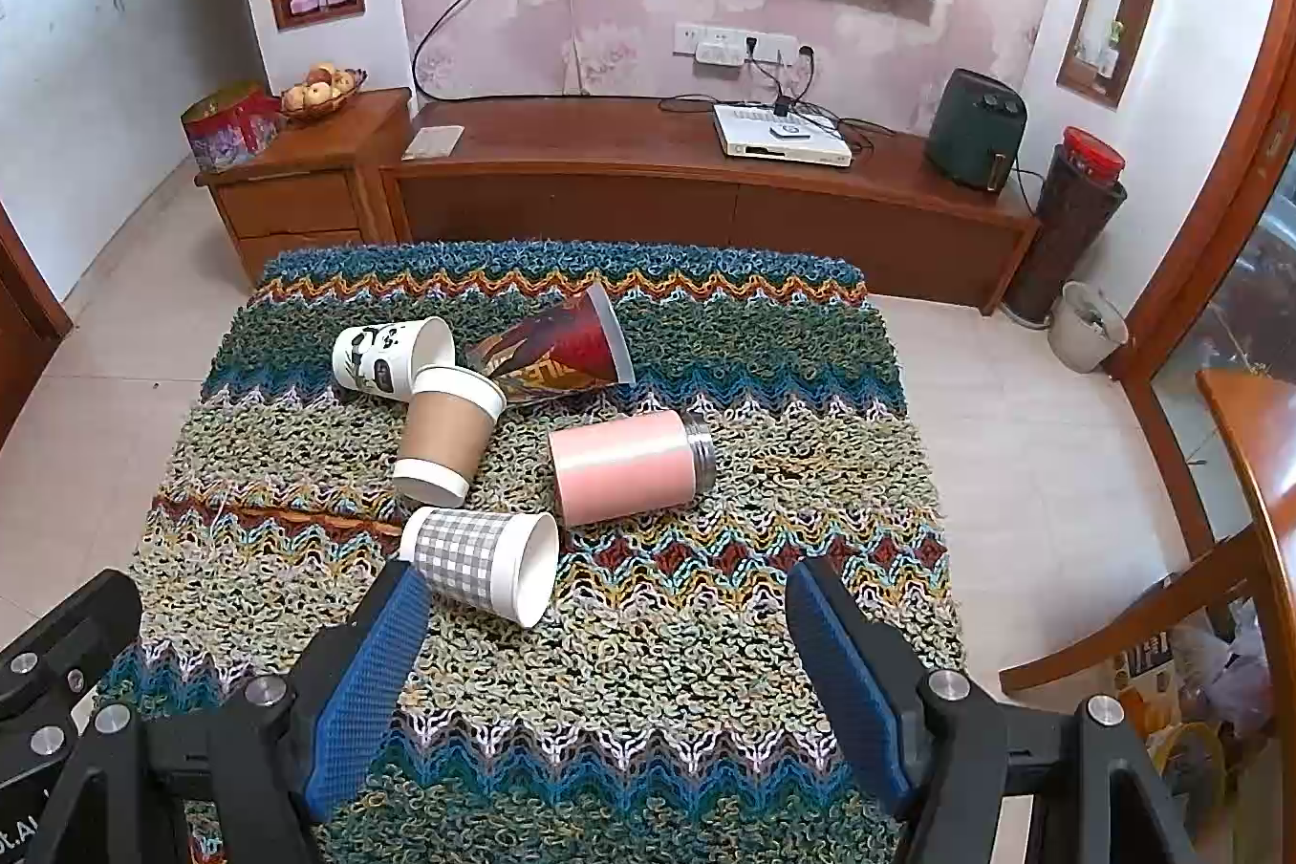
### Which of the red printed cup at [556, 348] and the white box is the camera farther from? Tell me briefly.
That's the white box.

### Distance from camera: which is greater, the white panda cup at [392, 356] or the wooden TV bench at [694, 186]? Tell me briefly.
I think the wooden TV bench.

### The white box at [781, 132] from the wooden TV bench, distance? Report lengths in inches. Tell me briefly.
Close to 11 inches.

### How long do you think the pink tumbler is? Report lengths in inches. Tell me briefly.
Estimated 4 inches.

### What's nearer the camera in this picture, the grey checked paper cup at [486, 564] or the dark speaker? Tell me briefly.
Looks like the grey checked paper cup.

